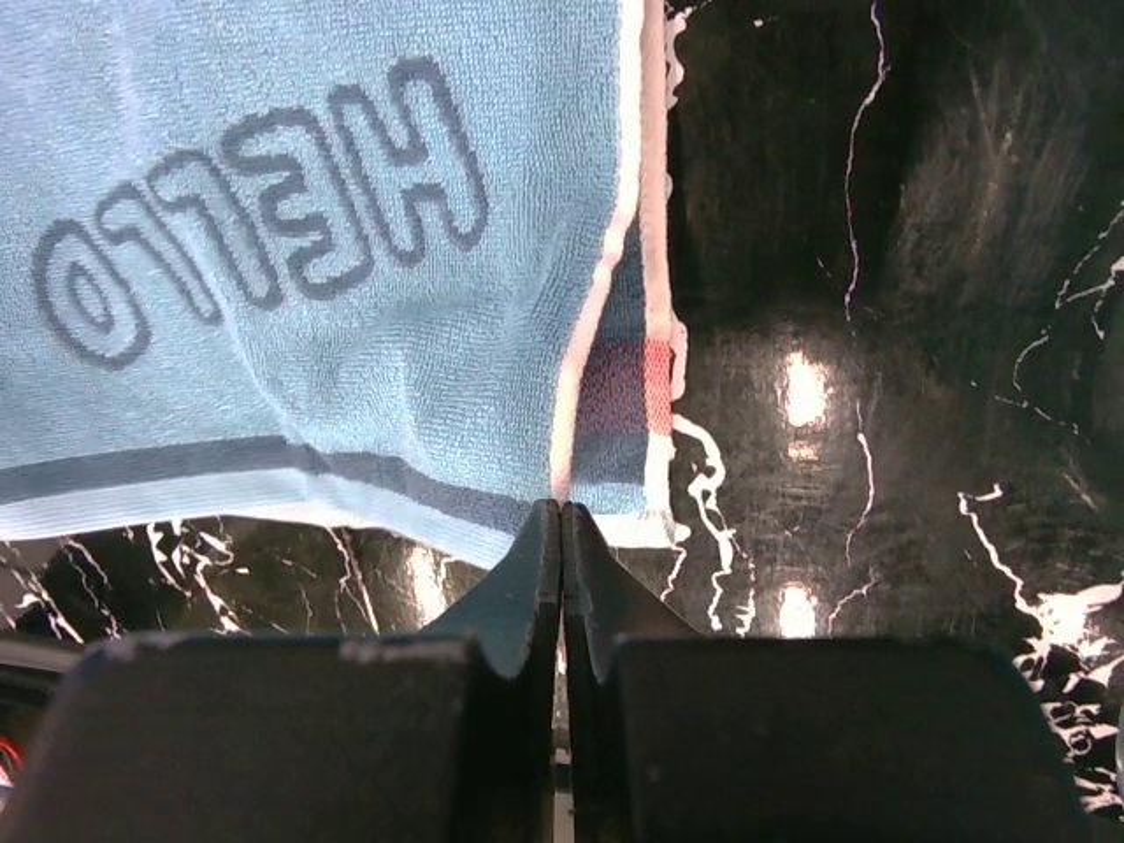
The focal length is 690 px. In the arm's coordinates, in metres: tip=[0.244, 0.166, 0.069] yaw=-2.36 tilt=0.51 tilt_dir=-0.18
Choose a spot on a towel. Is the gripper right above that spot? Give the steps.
Towel: pixel (318, 285)
Spot straight below the gripper: (616, 424)
Offset right in the picture: about -0.090 m
Offset up in the picture: about 0.033 m
Picture right, in the arm's axes = (cos(yaw), sin(yaw)) = (cos(-2.36), sin(-2.36)) = (-0.710, -0.704)
Picture up, in the arm's axes = (-sin(yaw), cos(yaw)) = (0.704, -0.710)
Move = offset right * picture right + offset up * picture up = -0.090 * (-0.710, -0.704) + 0.033 * (0.704, -0.710) = (0.087, 0.040) m
New position = tip + move = (0.244, 0.166) + (0.087, 0.040) = (0.331, 0.206) m
Length of the move = sqrt(0.087^2 + 0.040^2) = 0.096 m
Lined up (within 0.02 m)? 0.096 >= 0.02, so no
